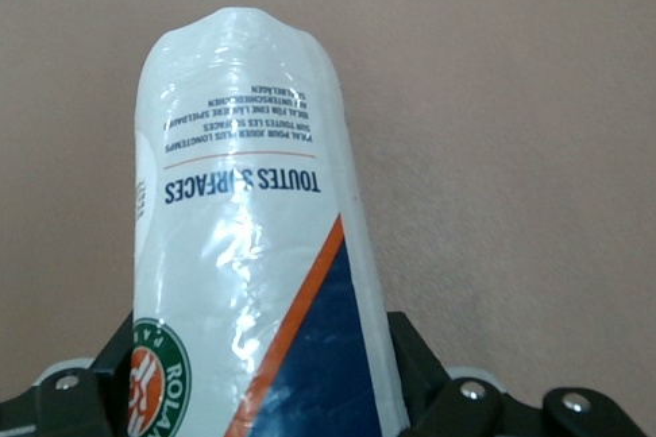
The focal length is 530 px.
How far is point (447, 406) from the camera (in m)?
0.104
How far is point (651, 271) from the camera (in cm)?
17.8
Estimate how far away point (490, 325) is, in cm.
17.7
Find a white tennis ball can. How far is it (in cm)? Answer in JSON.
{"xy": [263, 366], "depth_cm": 10.2}
